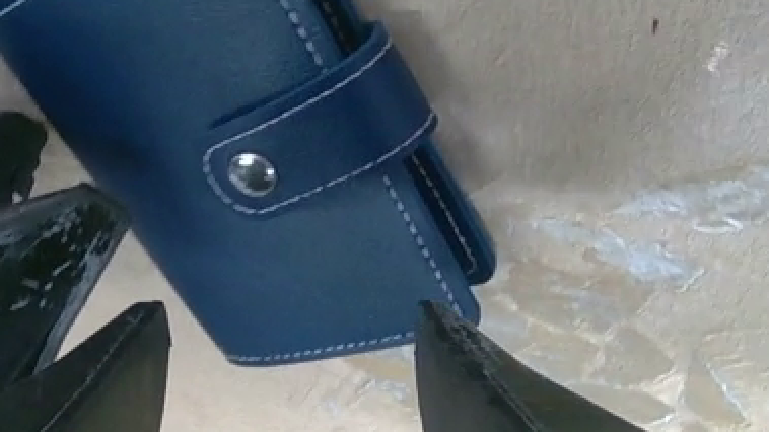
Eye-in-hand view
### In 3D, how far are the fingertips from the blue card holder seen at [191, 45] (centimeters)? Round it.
5 centimetres

